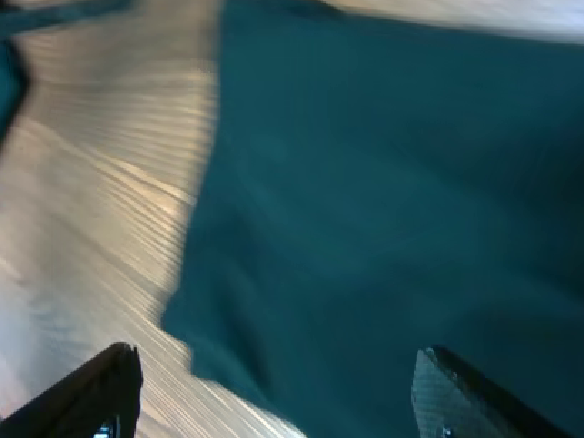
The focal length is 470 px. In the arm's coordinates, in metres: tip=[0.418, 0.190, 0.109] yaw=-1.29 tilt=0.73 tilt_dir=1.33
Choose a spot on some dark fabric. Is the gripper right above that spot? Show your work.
Dark fabric: at (469, 199)
Going straight down, the gripper lands at: (455, 266)
Offset right in the picture: about 0.004 m
Offset up in the picture: about 0.028 m
Picture right, in the arm's axes = (cos(yaw), sin(yaw)) = (cos(-1.29), sin(-1.29)) = (0.277, -0.961)
Picture up, in the arm's axes = (-sin(yaw), cos(yaw)) = (0.961, 0.277)
Move = offset right * picture right + offset up * picture up = 0.004 * (0.277, -0.961) + 0.028 * (0.961, 0.277) = (0.028, 0.004) m
Target = tip + move = (0.418, 0.190) + (0.028, 0.004) = (0.446, 0.194) m
Length of the move = sqrt(0.028^2 + 0.004^2) = 0.028 m
Lined up (within 0.02 m)? 0.028 >= 0.02, so no
